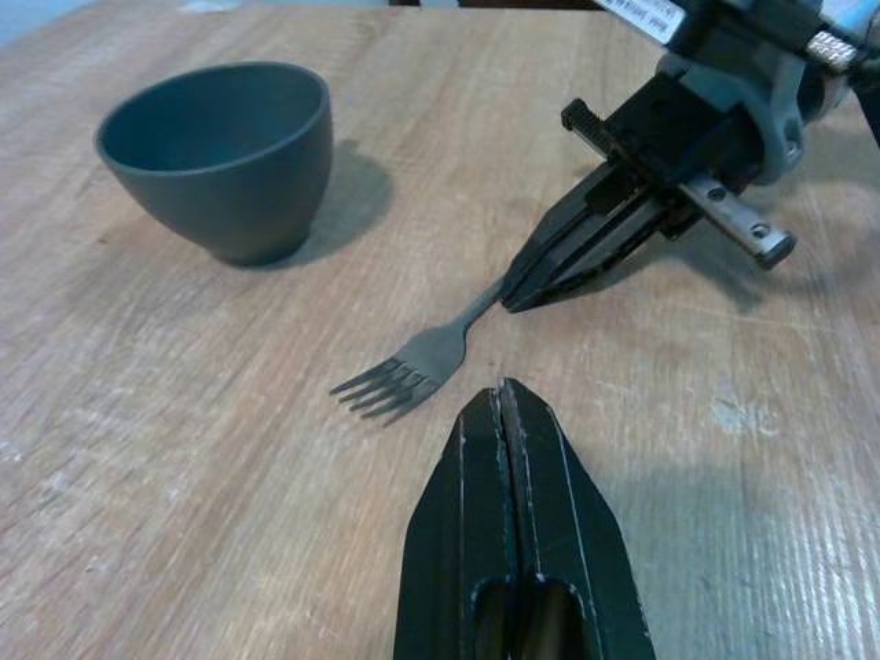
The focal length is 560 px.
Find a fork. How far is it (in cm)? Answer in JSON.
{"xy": [402, 381], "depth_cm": 21.0}
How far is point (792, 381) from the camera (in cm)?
20.1
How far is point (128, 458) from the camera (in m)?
0.193
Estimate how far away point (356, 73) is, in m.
0.399
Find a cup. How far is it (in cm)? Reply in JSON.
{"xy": [222, 150], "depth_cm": 26.9}
